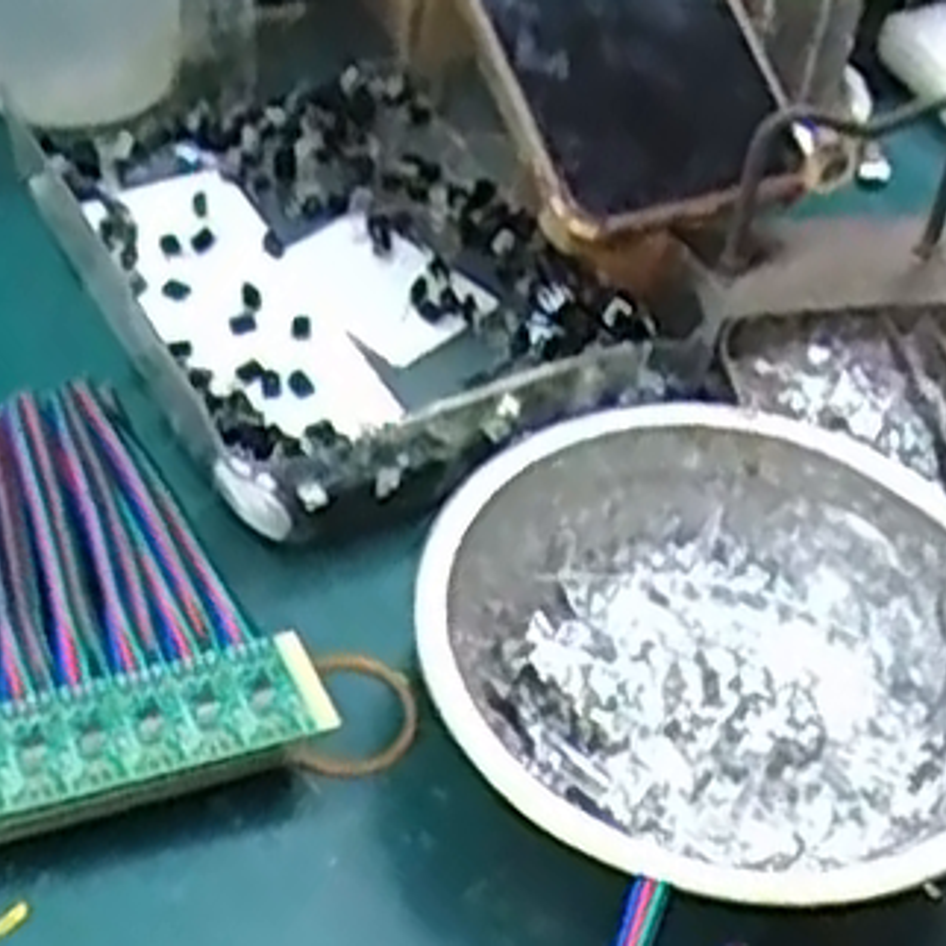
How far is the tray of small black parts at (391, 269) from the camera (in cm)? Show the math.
Endpoints: (217, 488), (639, 307)
Physical span ≈ 13.1 cm
Span in pixels = √((639 − 217)² + (488 − 307)²) = 459 px
Focal length ≈ 1710 px
Depth = focal length × physical span ÷ span in pixels = 1710 × 13.1 ÷ 459 = 48.8 cm
